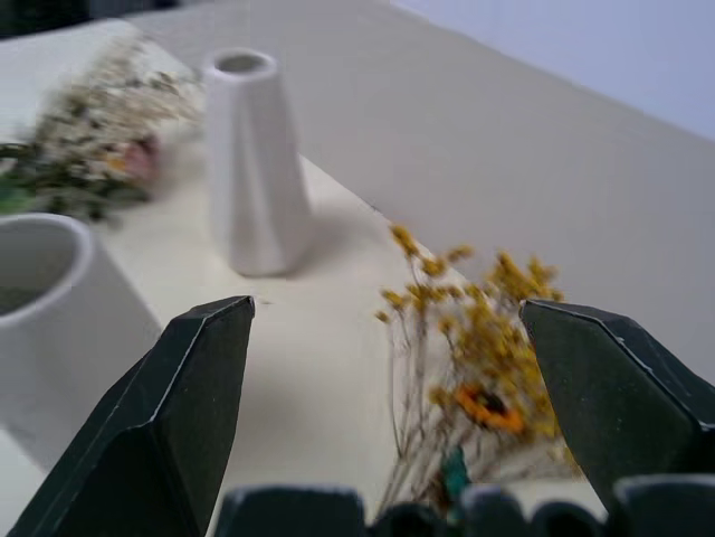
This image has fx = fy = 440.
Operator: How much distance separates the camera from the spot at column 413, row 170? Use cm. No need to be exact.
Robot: 44 centimetres
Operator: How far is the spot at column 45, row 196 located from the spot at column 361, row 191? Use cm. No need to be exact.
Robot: 26 centimetres
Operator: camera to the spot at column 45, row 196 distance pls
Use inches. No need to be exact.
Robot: 13 inches
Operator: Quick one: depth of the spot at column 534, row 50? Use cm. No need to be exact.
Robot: 61 centimetres
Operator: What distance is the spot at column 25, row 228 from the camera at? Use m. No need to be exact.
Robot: 0.17 metres
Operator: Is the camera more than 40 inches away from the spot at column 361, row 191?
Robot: no
